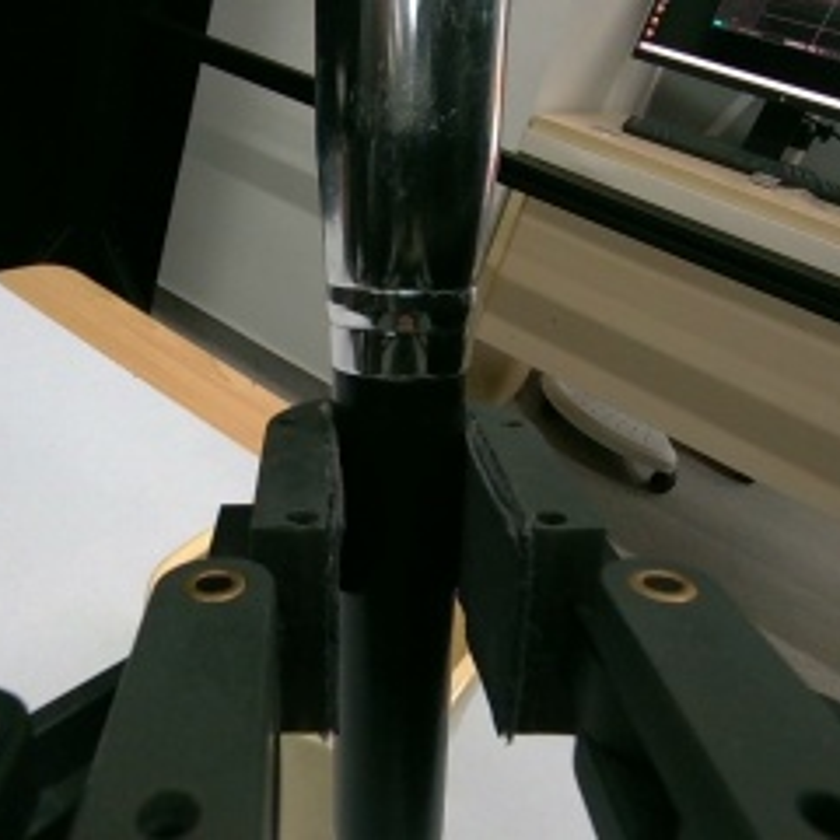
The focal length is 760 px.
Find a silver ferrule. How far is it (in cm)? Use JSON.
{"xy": [407, 50], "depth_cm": 7.7}
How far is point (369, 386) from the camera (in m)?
0.086
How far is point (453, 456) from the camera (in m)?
0.089
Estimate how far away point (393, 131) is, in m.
0.079
